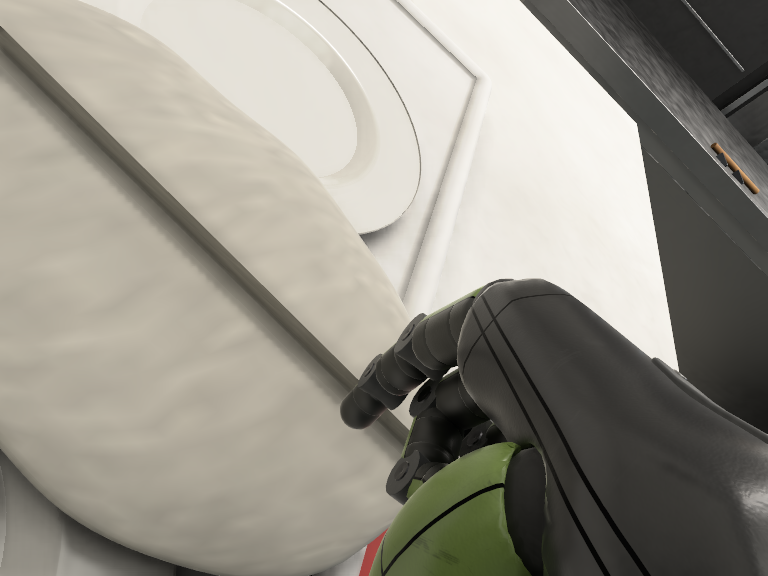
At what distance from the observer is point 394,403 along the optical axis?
19.9 cm

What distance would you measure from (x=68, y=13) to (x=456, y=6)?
0.711m

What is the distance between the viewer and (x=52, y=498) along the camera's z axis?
191 mm

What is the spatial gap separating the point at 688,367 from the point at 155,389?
2160mm

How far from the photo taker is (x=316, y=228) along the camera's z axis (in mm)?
318

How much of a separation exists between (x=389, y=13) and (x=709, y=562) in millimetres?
661

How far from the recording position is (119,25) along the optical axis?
0.999 ft

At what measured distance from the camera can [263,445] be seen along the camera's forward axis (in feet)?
0.771

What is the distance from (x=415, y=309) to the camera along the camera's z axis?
0.395m

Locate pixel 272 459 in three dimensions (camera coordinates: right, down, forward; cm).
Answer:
(-4.5, 6.9, 23.5)

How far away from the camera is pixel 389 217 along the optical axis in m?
0.416

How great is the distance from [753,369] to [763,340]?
0.139 m

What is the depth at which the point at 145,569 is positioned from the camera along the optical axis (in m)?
0.211

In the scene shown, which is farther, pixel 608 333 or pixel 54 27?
pixel 54 27

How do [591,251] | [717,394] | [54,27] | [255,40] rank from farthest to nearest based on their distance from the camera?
[717,394], [591,251], [255,40], [54,27]

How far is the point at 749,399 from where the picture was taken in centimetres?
206.3

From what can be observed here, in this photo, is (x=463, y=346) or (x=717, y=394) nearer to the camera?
(x=463, y=346)

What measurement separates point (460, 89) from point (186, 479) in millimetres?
552

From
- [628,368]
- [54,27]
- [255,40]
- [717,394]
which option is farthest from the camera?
[717,394]

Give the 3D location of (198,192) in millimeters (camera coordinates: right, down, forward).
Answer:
(-88, -45, 275)

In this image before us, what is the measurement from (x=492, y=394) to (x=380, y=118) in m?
0.401

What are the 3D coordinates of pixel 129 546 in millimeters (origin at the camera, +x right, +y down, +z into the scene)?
(-86, 88, 198)

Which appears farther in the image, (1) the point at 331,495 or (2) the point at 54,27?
(2) the point at 54,27
